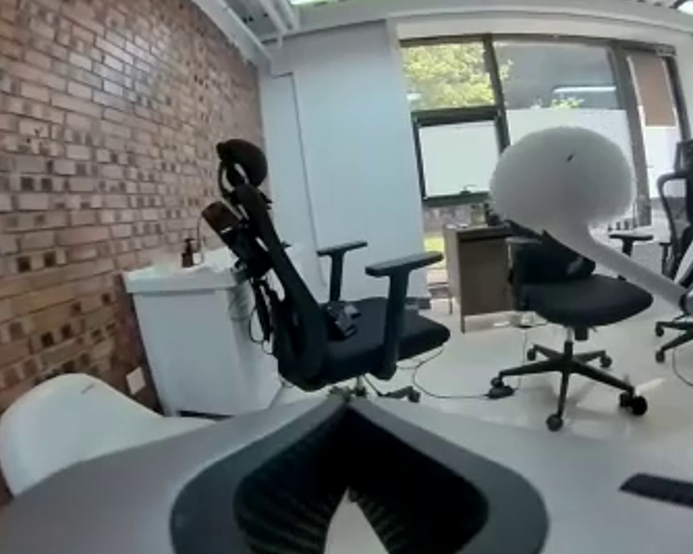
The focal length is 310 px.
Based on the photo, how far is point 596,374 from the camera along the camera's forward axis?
1.244 m

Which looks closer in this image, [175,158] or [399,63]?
[175,158]

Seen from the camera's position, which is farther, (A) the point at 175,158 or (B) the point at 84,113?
(A) the point at 175,158

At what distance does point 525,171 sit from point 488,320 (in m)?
2.415

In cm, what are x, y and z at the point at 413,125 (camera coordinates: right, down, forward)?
(66.8, -146.1, 277.8)

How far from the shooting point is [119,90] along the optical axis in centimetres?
101.0

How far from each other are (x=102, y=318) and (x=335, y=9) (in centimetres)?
301.2

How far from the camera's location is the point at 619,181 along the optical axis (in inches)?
6.76

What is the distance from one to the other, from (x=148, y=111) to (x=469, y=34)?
3.044 m

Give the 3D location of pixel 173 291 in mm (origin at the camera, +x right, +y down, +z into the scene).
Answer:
(-676, 69, 1131)

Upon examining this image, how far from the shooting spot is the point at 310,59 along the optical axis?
2482 millimetres

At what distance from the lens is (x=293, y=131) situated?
8.734 ft

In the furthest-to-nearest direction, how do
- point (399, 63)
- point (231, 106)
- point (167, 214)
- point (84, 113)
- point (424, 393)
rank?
point (399, 63)
point (231, 106)
point (424, 393)
point (167, 214)
point (84, 113)

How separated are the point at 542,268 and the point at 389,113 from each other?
1.908 m

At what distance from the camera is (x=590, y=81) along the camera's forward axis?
245.4cm

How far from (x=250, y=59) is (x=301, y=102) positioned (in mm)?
637

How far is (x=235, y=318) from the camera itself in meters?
1.139

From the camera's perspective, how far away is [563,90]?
2523mm

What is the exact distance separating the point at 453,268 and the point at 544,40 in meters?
2.693

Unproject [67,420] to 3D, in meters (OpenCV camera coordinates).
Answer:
(-0.709, 0.395, 0.618)

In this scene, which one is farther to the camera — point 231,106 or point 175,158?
point 231,106

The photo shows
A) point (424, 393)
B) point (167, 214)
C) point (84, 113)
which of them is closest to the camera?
point (84, 113)

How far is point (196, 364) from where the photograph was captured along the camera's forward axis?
1198 millimetres
